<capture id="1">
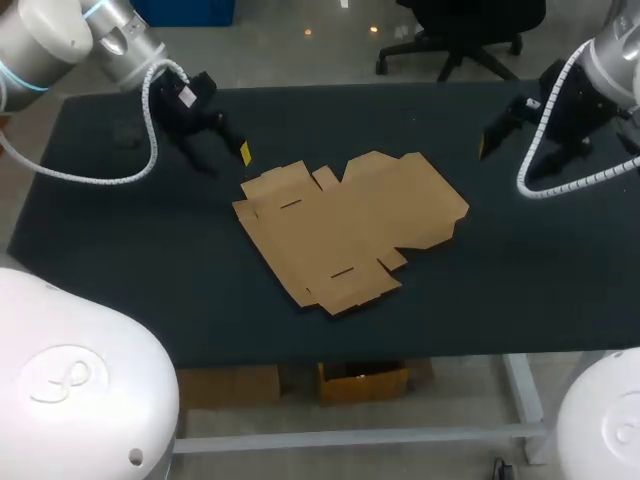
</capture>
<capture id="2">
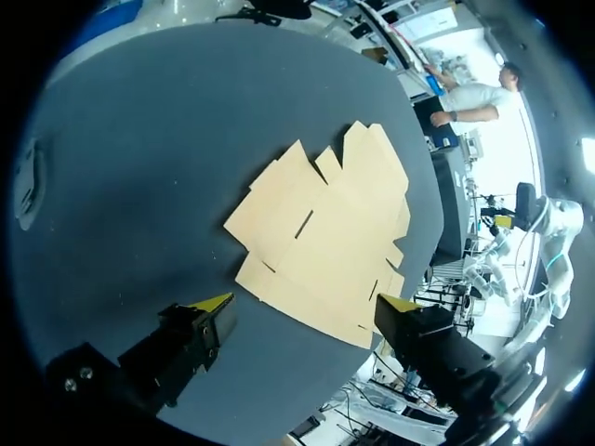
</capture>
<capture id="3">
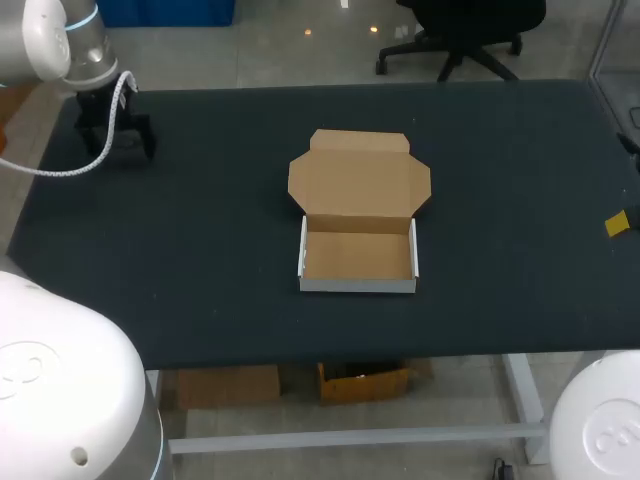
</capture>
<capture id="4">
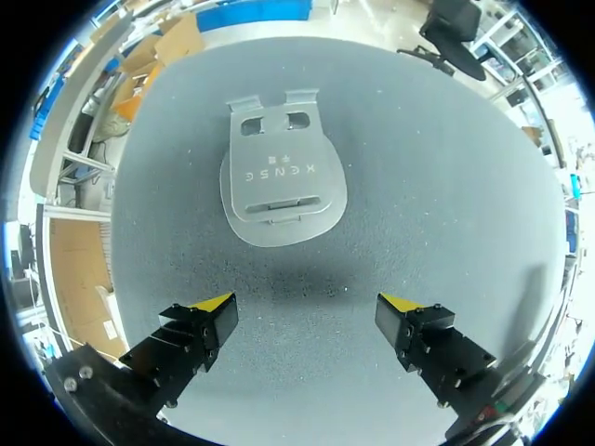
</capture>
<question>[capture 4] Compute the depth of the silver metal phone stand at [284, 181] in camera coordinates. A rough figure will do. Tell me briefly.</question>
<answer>Approximately 11 cm.</answer>
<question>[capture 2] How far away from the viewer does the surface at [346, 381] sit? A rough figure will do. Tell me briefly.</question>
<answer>30 cm from the camera.</answer>
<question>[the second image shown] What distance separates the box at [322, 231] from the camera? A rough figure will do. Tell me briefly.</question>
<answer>Its depth is about 27 cm.</answer>
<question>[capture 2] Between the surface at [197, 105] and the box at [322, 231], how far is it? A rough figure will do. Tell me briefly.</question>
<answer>23 cm or so.</answer>
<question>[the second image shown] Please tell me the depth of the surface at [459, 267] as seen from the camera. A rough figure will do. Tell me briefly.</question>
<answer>It's roughly 151 cm from the lens.</answer>
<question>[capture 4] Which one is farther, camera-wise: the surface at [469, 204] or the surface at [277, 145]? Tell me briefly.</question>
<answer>That would be the surface at [469, 204].</answer>
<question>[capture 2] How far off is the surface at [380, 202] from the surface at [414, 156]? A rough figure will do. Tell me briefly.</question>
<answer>Approximately 29 cm.</answer>
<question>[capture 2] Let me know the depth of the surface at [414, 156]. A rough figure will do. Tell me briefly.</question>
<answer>It's 50 cm away.</answer>
